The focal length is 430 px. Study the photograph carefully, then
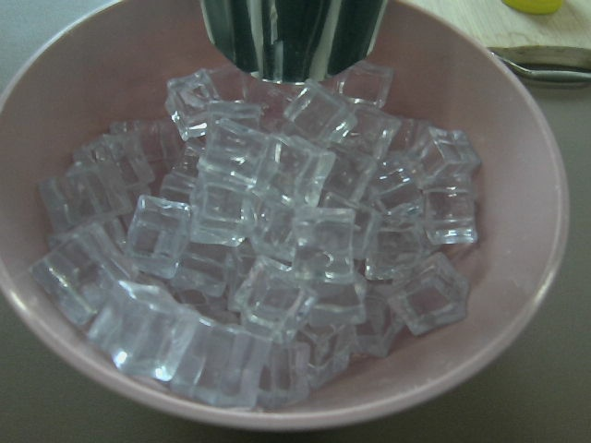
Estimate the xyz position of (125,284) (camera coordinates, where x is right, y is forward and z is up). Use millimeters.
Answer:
(-53, 132, -19)

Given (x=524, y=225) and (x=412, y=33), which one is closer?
(x=524, y=225)

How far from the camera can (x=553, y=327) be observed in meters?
0.225

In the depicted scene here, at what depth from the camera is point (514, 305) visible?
13.0cm

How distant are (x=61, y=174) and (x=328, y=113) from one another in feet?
0.371

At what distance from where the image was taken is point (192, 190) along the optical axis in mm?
179

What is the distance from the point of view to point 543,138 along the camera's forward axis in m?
0.160

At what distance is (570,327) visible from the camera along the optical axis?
0.226 m

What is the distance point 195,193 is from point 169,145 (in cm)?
4.8

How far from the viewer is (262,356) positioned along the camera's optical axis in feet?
0.468

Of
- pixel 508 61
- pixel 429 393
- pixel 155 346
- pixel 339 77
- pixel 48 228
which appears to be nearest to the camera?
pixel 429 393

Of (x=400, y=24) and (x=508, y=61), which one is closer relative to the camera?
(x=400, y=24)

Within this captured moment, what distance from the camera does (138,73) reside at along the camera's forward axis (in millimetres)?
200

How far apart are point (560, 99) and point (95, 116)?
1.051ft

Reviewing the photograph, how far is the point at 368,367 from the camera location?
0.174m

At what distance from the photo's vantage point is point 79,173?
165 millimetres

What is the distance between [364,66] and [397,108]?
0.027 metres

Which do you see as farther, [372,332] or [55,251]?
[372,332]

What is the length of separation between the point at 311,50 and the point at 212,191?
6.9 cm

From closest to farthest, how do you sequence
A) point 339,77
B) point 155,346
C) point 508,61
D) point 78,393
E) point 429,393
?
point 429,393, point 155,346, point 78,393, point 339,77, point 508,61

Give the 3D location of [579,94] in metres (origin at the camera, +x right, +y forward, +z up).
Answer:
(0.217, 0.327, 0.099)

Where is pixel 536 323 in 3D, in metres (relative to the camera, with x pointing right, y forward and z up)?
(0.127, 0.225, -0.052)

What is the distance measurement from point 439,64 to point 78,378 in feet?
0.724
